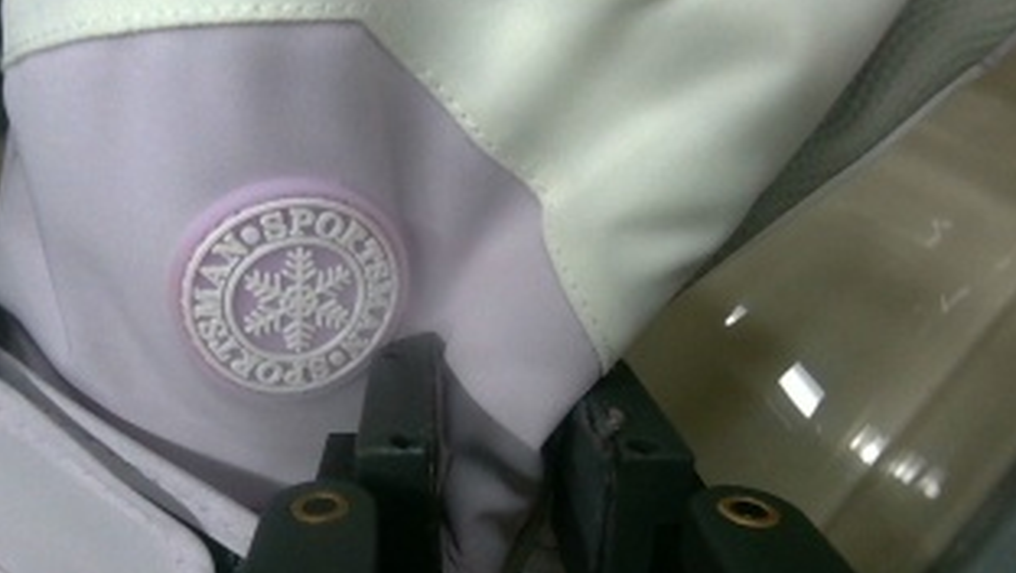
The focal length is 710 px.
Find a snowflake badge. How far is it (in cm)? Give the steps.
Position in the image: (291, 297)
Edges: (183, 296), (398, 296)
Size in pixels = 398 - 183 = 215 px
Physical size: about 2.4 cm
Distance = focal length * physical size / size in pixels = 710 * 2.4 / 215 = 7.9 cm
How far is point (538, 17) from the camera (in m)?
0.071
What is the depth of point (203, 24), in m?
0.069
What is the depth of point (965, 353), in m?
0.154
